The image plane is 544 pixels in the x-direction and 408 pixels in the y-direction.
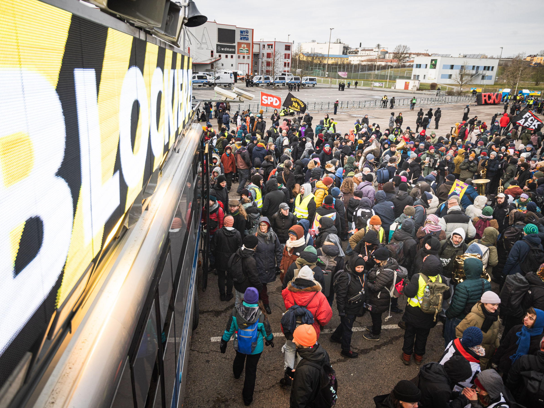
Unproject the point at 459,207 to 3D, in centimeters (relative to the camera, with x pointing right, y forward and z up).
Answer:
(380, 727, -8)

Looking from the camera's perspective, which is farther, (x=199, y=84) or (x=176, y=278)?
(x=199, y=84)

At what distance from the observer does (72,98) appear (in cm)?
124

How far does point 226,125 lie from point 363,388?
19.2m

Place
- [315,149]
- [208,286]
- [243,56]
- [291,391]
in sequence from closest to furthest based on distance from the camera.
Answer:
[291,391], [208,286], [315,149], [243,56]

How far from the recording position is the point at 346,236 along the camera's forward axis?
30.1 feet

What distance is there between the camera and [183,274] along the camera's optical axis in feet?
12.3

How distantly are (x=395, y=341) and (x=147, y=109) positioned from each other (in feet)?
18.6

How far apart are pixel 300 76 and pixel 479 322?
61.6 m

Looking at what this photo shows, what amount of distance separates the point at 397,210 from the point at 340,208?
1.44 meters

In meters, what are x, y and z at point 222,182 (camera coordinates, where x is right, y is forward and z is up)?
(-1.14, 7.99, 0.48)

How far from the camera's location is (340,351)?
5.86 metres

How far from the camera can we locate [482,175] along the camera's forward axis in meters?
12.9

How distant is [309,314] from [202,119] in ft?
59.7

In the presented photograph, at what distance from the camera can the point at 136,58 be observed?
6.74 ft

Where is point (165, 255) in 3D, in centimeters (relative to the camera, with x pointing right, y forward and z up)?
(-76, 249, -37)

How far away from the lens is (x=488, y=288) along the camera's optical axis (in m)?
5.52

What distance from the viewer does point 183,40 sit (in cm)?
563

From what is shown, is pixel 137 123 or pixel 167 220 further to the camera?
pixel 167 220

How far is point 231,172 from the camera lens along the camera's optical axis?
42.3 ft

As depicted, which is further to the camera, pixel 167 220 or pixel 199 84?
pixel 199 84

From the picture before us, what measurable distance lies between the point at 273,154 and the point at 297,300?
338 inches

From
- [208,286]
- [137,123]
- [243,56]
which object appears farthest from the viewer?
[243,56]
